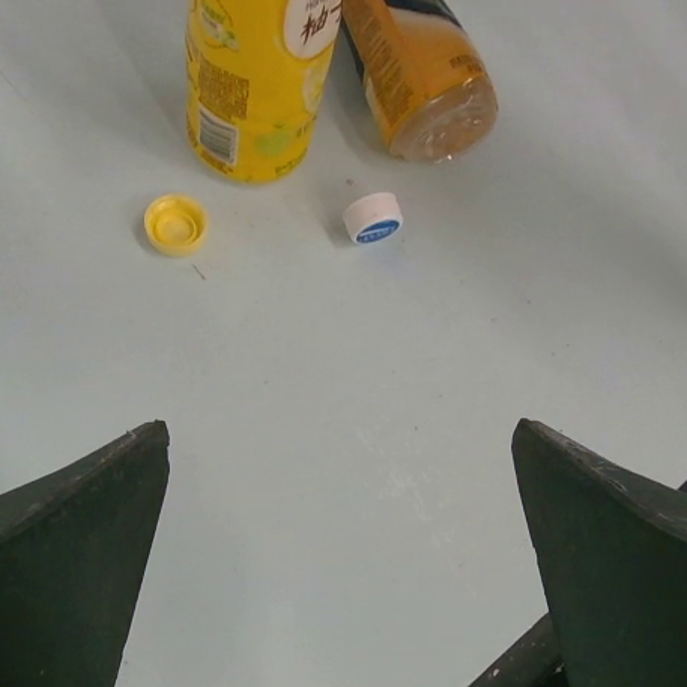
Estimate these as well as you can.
The horizontal direction the yellow cap at pixel (178, 221) must move in the image to reach the white cap at pixel (375, 217) is right.
For the yellow bottle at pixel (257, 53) to get to the white cap at pixel (375, 217), it must be dragged across the image to the right.
In image terms, the vertical direction the yellow bottle must move to reach the yellow cap at pixel (178, 221) is down.
The way the white cap at pixel (375, 217) must go, vertically in the frame, to land at the yellow bottle is up.
